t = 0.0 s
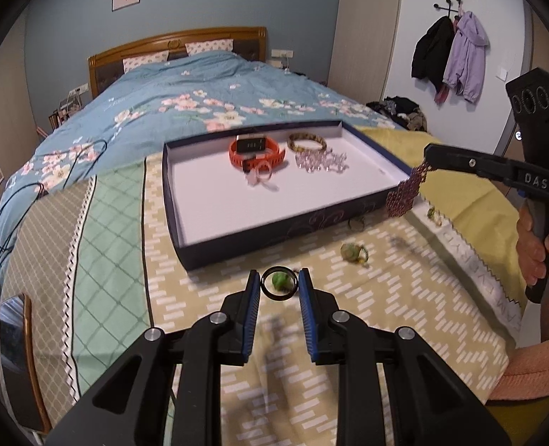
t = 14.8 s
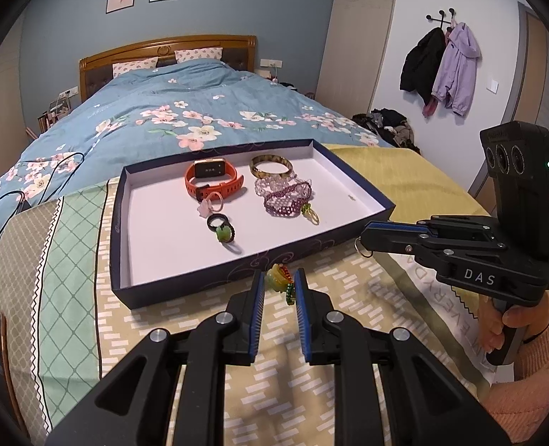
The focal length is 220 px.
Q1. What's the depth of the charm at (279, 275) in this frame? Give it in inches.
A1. 4.9 inches

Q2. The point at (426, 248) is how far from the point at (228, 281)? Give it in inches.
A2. 6.0 inches

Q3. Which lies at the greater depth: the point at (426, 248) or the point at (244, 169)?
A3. the point at (244, 169)

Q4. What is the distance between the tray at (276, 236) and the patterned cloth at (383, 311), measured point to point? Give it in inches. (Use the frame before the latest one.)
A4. 4.3 inches

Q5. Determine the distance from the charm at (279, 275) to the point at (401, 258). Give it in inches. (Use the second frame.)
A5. 6.8 inches

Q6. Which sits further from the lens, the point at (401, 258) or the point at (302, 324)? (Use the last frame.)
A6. the point at (401, 258)

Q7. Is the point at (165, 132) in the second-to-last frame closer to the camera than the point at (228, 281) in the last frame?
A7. no

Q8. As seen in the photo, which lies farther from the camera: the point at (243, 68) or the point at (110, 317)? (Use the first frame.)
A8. the point at (243, 68)

